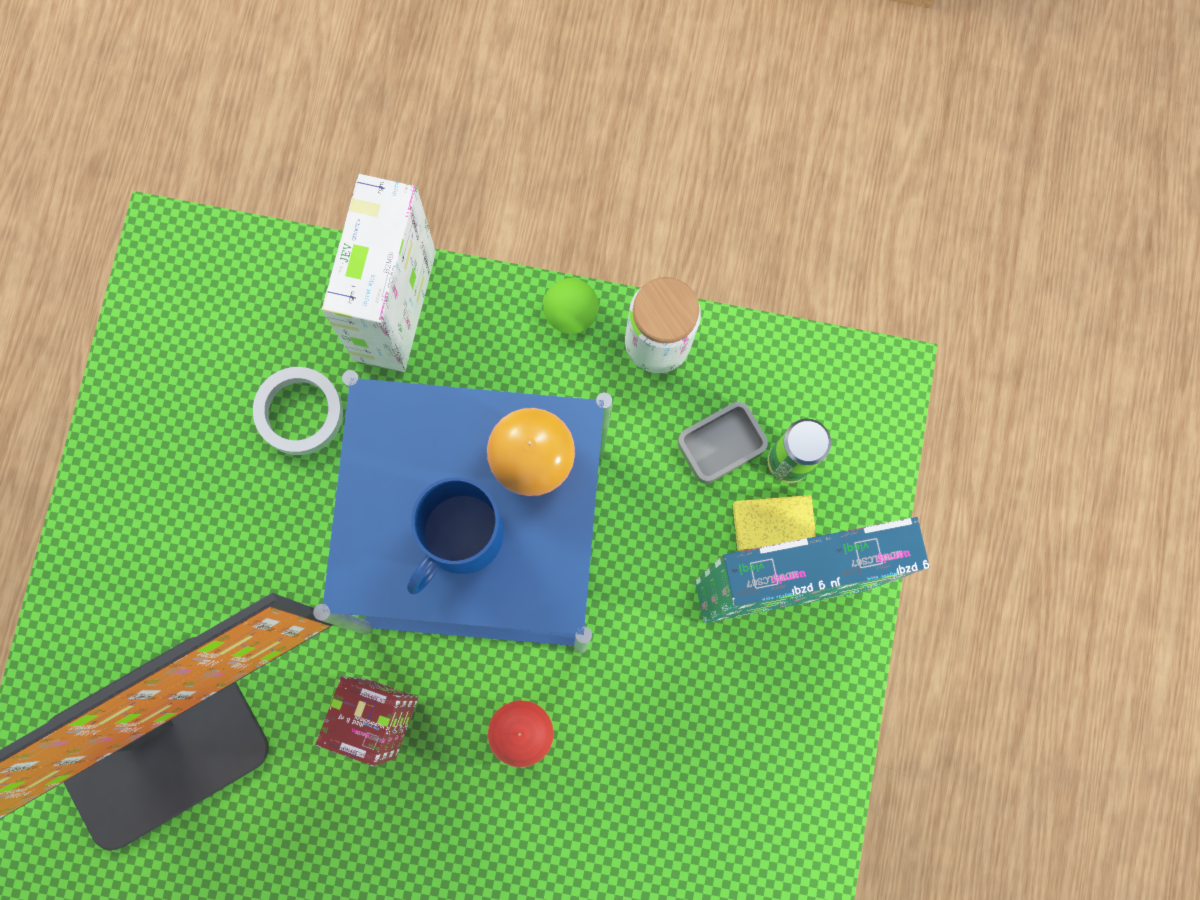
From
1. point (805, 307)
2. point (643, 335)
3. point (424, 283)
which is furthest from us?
point (805, 307)

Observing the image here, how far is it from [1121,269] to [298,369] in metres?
1.578

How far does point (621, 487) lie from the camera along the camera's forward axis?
164.7cm

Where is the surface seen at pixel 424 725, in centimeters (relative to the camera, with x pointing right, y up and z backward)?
(-20.3, -31.9, -159.1)

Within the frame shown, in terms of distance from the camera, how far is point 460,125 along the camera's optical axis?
2513 mm

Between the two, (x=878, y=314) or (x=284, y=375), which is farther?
(x=878, y=314)

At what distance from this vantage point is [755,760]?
159.3cm

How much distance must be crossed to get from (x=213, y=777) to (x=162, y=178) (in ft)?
4.284

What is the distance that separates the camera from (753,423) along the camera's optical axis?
1641 mm

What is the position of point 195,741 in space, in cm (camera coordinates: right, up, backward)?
(-46.3, -33.4, -157.2)

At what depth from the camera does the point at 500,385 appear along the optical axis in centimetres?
166.6

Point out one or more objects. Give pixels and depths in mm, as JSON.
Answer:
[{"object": "jar", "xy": [662, 324], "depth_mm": 1533}, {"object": "tray", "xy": [722, 442], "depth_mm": 1657}]

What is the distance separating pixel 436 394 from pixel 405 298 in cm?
23.4

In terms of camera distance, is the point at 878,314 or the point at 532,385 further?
the point at 878,314

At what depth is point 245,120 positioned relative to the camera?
2.504m

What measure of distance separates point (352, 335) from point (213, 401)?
0.766 feet

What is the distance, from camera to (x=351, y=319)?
57.57 inches

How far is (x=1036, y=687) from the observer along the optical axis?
2355 millimetres
